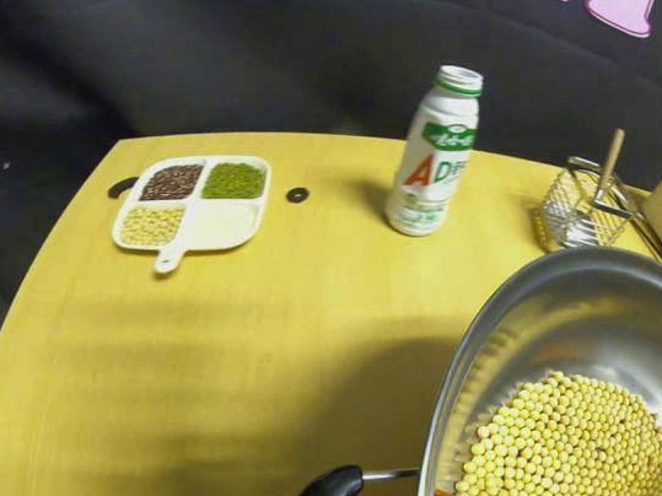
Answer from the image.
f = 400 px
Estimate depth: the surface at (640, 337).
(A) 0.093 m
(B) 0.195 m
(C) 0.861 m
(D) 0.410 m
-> B
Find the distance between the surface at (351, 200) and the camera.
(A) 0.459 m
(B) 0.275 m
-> A
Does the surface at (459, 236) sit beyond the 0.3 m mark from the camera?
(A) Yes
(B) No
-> A
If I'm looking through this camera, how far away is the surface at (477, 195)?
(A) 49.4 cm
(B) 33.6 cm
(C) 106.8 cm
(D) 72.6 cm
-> A
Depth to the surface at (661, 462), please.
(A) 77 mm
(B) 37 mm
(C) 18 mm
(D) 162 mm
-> D
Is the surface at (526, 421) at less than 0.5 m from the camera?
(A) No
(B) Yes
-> B
